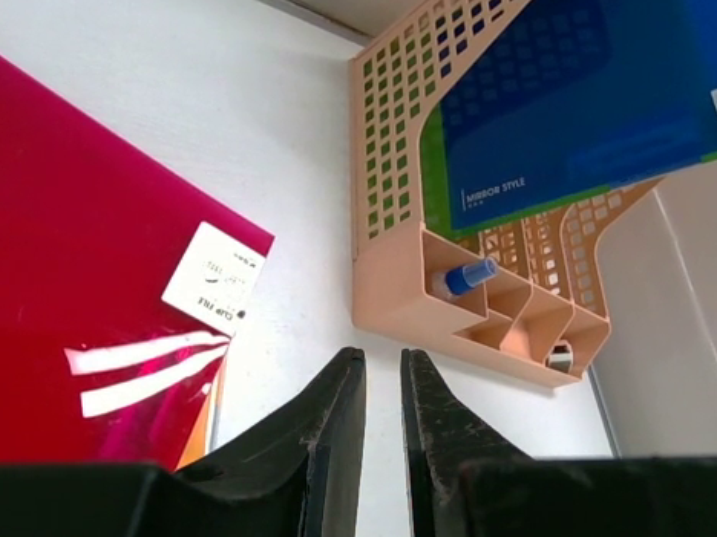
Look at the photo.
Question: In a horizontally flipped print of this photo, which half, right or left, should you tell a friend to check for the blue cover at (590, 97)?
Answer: left

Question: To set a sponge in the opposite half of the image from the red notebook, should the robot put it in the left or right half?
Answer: right

